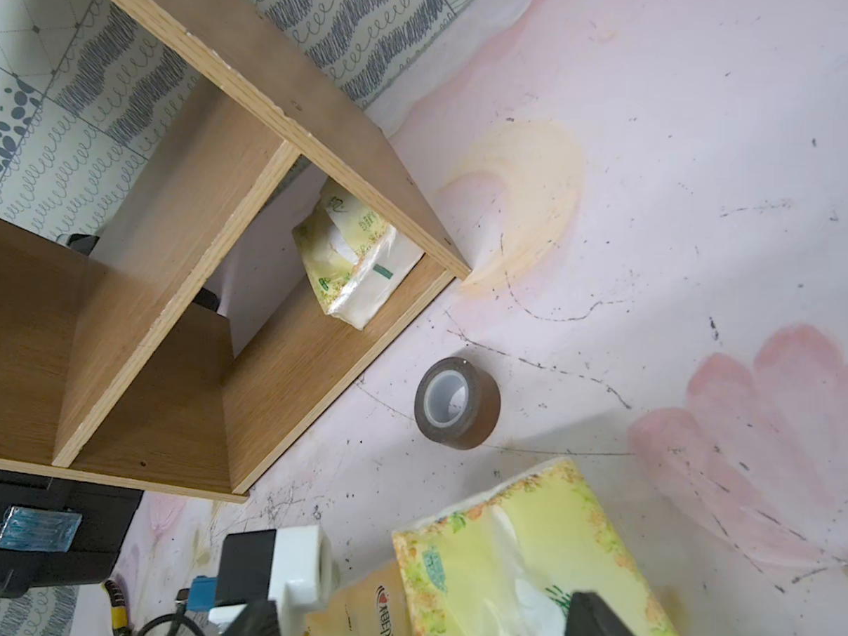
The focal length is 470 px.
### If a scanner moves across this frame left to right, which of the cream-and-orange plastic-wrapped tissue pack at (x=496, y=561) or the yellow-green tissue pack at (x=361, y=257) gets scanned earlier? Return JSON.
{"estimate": "the yellow-green tissue pack"}

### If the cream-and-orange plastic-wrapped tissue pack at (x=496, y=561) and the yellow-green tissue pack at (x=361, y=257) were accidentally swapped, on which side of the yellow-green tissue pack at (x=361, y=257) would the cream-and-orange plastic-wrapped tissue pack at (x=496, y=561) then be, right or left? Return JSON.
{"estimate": "left"}

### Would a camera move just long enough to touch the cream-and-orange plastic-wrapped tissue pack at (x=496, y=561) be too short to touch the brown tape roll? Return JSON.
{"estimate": "yes"}

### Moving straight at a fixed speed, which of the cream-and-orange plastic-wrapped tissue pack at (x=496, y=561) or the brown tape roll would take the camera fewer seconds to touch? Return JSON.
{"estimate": "the cream-and-orange plastic-wrapped tissue pack"}

